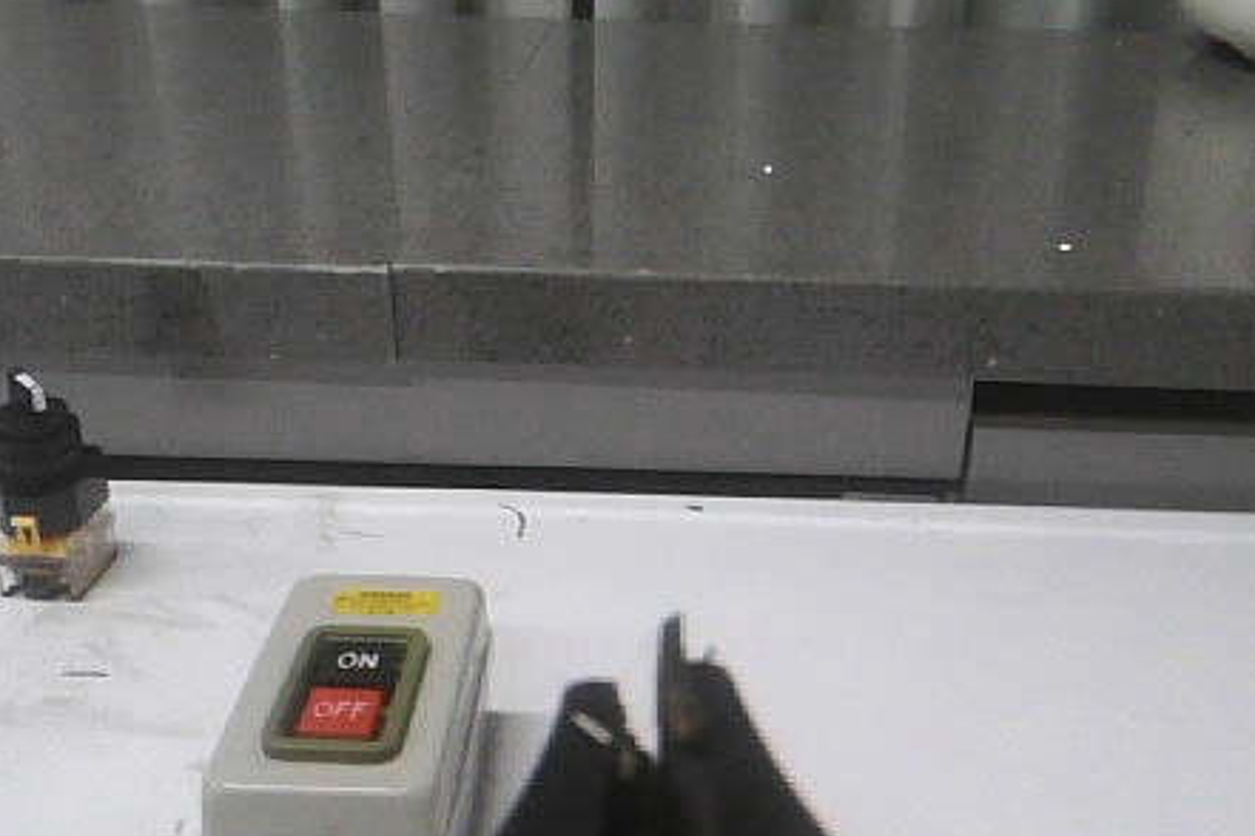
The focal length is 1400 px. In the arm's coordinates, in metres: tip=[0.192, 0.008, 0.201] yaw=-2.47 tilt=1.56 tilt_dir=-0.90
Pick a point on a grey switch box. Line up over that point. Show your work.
Grey switch box: pixel (340, 774)
Going straight down, the gripper lands: below the image
Gap right in the image ≈ -0.074 m
Gap up in the image ≈ 0.171 m
Image right, in the arm's axes = (cos(yaw), sin(yaw)) = (cos(-2.47), sin(-2.47)) = (-0.783, -0.622)
Image up, in the arm's axes = (-sin(yaw), cos(yaw)) = (0.622, -0.783)
Move = gap right × image right + gap up × image up = -0.074 × (-0.783, -0.622) + 0.171 × (0.622, -0.783) = (0.164, -0.088) m
Goal = tip + move = (0.192, 0.008) + (0.164, -0.088) = (0.356, -0.080) m
Length of the move = √(0.164² + (-0.088)²) = 0.186 m
Lined up already (within 0.02 m)? 0.186 ≥ 0.02, so no
